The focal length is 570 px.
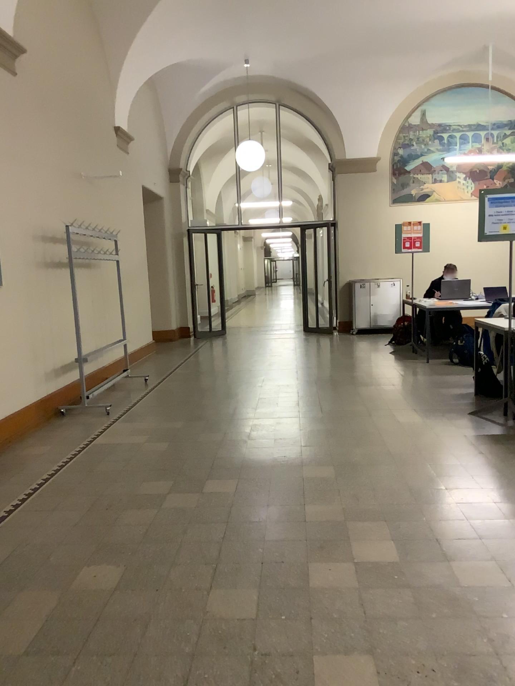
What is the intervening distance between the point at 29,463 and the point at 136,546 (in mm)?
1625

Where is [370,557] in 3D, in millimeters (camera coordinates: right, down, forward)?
(498, 972, 2492)

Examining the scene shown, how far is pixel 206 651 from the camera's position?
6.34 ft

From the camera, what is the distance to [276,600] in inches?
86.5

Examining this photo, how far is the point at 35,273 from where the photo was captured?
4.96m

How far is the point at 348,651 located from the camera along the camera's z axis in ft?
6.24

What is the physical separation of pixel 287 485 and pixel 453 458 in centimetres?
114

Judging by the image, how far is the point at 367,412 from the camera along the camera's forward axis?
4824 millimetres

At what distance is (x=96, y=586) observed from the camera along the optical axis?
7.70ft

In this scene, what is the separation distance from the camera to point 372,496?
3.15m

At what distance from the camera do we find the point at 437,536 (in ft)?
8.73

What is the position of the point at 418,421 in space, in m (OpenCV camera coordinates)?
(1.29, 0.68, 4.53)

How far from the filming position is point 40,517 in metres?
3.05

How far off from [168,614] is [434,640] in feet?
3.14

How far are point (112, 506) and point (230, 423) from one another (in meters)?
1.66

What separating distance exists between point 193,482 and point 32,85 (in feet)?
12.4

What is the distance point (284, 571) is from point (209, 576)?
12.5 inches

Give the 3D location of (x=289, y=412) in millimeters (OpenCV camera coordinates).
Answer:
(288, 668, 4922)
